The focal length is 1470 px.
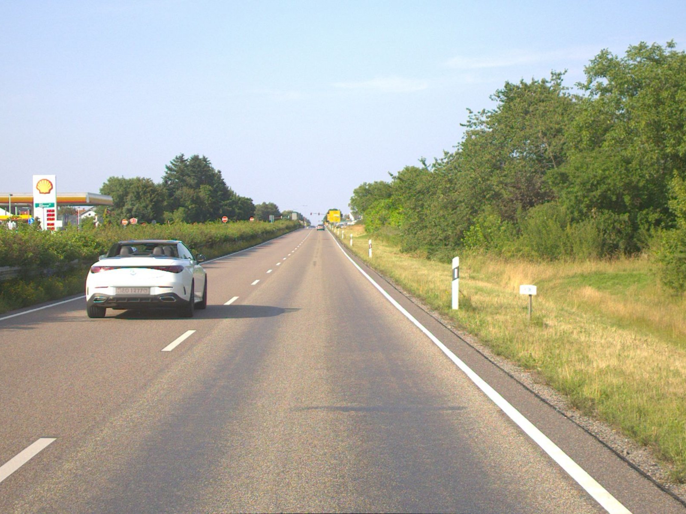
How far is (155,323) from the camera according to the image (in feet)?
79.2

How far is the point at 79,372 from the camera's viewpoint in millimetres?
15786

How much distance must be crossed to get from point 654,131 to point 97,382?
5818 cm

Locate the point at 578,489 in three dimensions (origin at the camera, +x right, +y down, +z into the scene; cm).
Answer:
(140, 138, 876)

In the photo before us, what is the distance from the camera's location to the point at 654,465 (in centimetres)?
1023

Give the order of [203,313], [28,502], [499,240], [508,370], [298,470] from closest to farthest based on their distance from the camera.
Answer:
[28,502]
[298,470]
[508,370]
[203,313]
[499,240]

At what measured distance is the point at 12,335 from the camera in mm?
21565

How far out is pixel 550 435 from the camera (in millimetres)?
11063

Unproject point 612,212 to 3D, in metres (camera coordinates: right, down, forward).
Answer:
(12.28, -2.02, 67.15)

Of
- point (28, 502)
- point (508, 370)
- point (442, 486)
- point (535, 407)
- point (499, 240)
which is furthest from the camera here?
point (499, 240)

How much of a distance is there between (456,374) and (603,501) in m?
7.40

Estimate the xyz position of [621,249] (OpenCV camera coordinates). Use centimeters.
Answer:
(1283, -32, 6769)

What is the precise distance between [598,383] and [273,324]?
10658 mm

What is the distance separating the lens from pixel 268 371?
1607 centimetres

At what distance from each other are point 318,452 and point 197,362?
6.93 meters

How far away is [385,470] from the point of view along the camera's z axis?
9.56 m

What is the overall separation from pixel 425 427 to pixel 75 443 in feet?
8.92

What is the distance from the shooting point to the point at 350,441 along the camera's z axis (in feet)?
35.1

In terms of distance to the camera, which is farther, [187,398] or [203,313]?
[203,313]

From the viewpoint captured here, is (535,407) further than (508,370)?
No

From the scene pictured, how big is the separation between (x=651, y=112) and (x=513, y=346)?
51.1 meters

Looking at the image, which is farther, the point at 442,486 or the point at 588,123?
the point at 588,123

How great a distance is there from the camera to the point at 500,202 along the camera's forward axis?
77.4 metres
